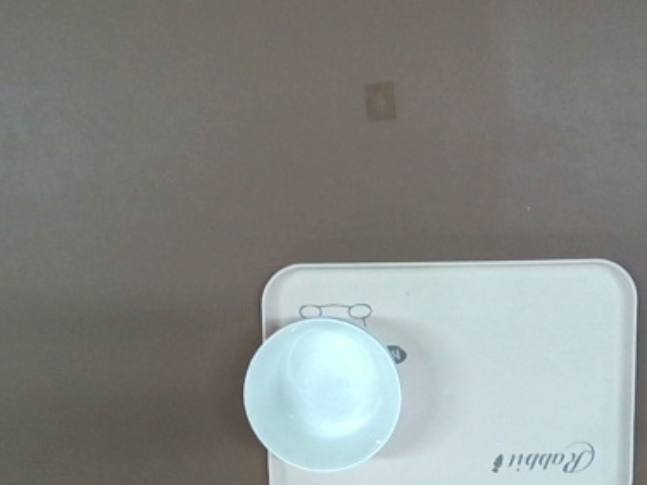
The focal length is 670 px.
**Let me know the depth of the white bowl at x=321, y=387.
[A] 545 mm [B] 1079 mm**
[A]

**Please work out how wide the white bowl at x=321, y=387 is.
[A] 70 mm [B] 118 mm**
[B]

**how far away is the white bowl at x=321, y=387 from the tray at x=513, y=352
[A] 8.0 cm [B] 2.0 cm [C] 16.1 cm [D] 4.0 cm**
[C]

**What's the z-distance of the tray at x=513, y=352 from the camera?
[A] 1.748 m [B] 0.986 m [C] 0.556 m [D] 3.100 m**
[C]

